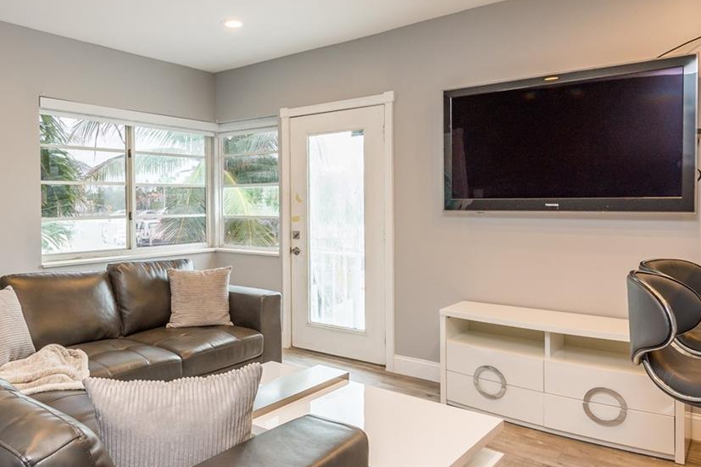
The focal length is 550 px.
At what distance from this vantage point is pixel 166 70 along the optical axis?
4.65m

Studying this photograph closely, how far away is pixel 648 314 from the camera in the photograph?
1.68 m

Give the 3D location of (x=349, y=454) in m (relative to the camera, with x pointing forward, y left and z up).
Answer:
(1.33, 0.01, -0.52)

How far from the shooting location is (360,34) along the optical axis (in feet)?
13.7

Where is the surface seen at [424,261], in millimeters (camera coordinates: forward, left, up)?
(4056, -494, -187)

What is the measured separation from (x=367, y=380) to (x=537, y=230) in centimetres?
153

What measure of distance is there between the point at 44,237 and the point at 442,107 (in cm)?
309

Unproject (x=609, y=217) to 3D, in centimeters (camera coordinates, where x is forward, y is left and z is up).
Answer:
(341, -145, 11)

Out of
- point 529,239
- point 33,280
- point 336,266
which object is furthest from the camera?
point 336,266

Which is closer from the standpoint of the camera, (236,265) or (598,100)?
(598,100)

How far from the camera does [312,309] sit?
4.68 metres

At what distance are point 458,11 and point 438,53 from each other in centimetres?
30

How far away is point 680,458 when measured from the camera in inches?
116

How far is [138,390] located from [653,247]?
3025 millimetres

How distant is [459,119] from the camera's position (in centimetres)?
378

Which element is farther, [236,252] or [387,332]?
[236,252]

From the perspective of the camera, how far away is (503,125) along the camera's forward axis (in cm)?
362

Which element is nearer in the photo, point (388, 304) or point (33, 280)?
point (33, 280)

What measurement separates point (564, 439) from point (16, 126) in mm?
3976

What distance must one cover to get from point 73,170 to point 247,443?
3544mm

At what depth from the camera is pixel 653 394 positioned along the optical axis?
2.99 meters

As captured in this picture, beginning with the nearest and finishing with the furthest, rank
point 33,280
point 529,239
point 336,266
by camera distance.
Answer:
1. point 33,280
2. point 529,239
3. point 336,266

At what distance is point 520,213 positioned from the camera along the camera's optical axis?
12.0ft
